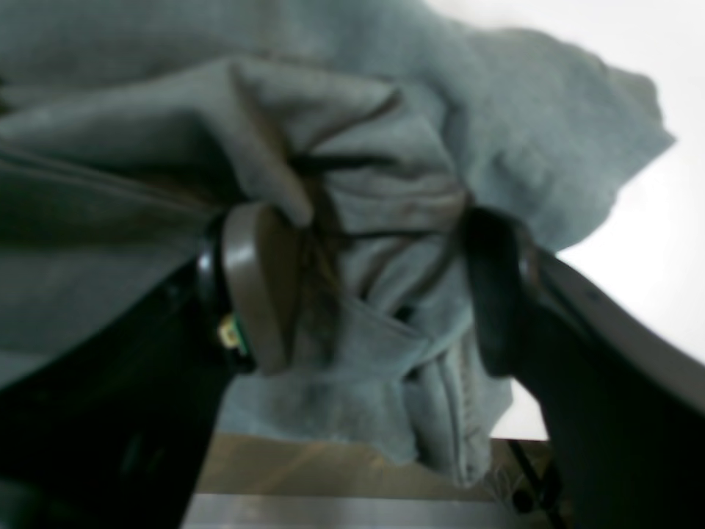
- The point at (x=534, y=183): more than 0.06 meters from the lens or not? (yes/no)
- yes
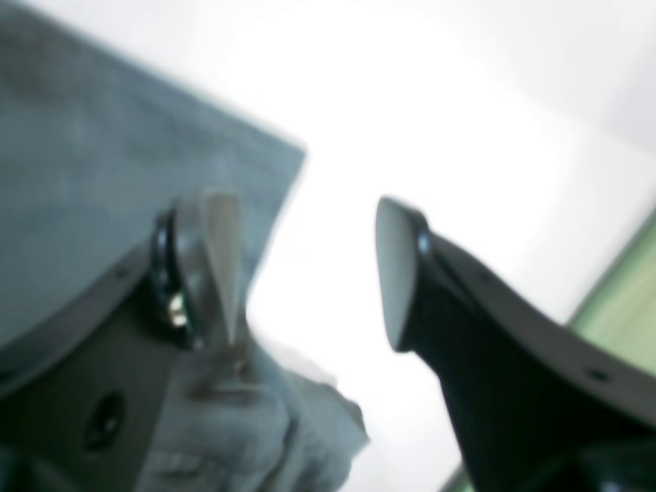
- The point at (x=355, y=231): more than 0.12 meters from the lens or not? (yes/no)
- yes
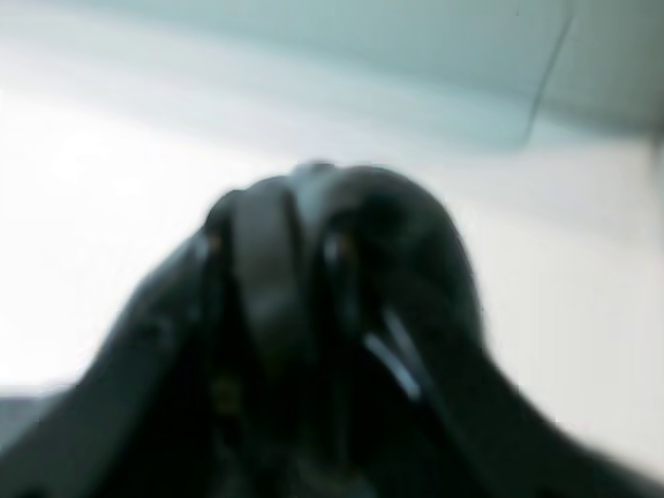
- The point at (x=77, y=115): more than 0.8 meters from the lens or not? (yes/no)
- no
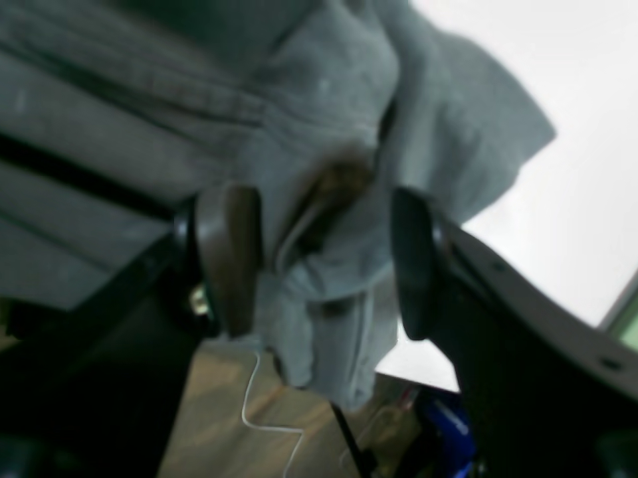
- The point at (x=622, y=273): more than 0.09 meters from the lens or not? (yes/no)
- yes
